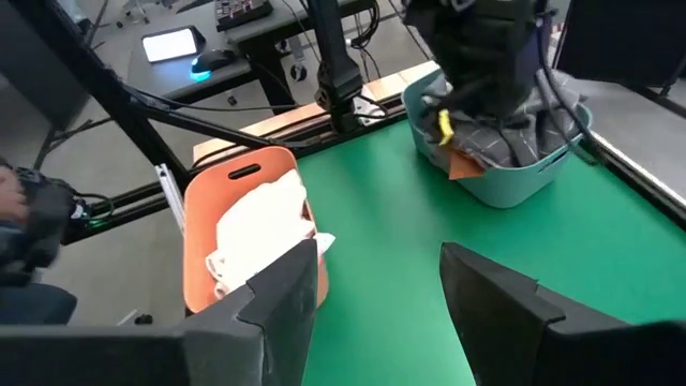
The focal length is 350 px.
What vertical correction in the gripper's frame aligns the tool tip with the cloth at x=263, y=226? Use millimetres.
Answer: It's 176 millimetres down.
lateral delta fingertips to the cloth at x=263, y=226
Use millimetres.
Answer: Just about 141 millimetres to the left.
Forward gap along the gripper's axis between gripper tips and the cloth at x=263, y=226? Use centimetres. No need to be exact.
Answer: Around 39 centimetres to go.
